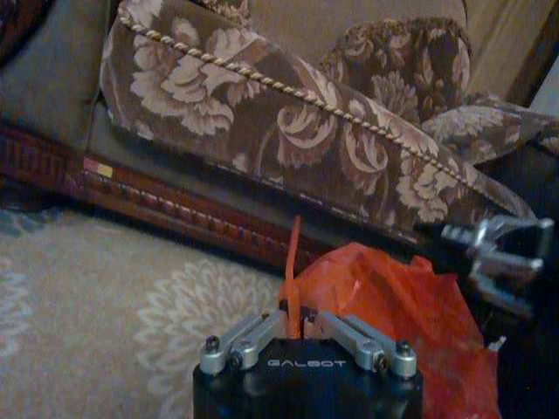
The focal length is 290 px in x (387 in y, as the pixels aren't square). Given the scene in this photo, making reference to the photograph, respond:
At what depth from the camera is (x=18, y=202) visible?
64.8cm

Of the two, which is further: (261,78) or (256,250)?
(256,250)

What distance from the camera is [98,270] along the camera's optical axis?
623 mm

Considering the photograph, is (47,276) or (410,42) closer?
(47,276)

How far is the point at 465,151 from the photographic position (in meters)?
1.075

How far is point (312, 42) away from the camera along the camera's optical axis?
137.8 cm

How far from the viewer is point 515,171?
3.443 ft

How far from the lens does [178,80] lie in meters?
0.532

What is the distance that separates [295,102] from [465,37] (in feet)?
4.322

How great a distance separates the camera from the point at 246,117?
580 millimetres

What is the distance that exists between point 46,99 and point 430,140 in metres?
0.899

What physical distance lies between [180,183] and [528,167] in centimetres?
119.7

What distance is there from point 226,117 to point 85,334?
402mm

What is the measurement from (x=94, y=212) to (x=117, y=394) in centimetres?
41.1

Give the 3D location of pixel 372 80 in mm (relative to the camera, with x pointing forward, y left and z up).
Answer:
(1247, -397, 436)

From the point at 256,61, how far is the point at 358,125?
25.1 cm

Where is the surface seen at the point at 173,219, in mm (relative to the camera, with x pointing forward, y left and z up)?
(699, 269, -13)

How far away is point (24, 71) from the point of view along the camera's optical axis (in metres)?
0.542

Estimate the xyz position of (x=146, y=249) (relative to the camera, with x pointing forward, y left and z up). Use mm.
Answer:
(720, 346, -70)

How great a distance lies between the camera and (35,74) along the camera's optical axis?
54.7 cm

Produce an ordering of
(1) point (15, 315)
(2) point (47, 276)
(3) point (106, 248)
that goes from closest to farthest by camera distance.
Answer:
(1) point (15, 315), (2) point (47, 276), (3) point (106, 248)

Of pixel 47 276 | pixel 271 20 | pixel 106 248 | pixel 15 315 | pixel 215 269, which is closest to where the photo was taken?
pixel 15 315

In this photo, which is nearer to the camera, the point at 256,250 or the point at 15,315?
the point at 15,315
